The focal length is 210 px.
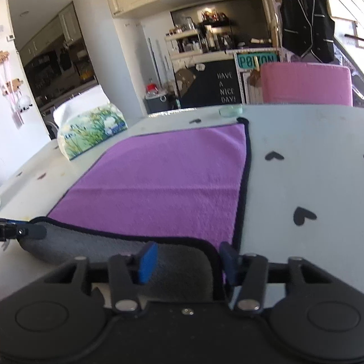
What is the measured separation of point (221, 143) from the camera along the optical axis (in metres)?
0.322

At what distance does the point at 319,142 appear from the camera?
0.892 feet

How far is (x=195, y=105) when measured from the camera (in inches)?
77.65

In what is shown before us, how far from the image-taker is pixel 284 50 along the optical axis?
50.43 inches

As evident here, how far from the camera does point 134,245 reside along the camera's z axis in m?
0.190

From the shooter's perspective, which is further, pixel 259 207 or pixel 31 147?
pixel 31 147

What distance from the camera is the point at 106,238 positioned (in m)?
0.207

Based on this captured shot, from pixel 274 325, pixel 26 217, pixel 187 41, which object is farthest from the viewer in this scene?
pixel 187 41

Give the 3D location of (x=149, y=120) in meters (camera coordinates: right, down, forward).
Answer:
(-0.088, -0.165, 0.542)

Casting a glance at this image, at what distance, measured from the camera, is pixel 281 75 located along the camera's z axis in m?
1.252

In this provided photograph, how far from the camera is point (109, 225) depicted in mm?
231

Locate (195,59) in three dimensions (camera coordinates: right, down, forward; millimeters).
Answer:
(112, -1132, 1675)

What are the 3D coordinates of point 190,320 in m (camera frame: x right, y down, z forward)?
(0.002, 0.039, 0.049)

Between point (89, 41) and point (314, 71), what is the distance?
211.5 centimetres

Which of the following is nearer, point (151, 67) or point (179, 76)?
point (179, 76)

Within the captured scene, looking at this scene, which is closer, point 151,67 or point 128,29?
point 128,29

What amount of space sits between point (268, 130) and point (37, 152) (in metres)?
0.816

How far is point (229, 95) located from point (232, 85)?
0.358 ft

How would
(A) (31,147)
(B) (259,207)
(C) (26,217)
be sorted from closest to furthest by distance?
1. (B) (259,207)
2. (C) (26,217)
3. (A) (31,147)

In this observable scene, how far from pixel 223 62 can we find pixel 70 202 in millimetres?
1776

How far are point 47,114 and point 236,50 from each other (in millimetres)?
2648

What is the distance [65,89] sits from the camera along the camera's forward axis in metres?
2.505

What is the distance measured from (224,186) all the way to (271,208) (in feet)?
0.203
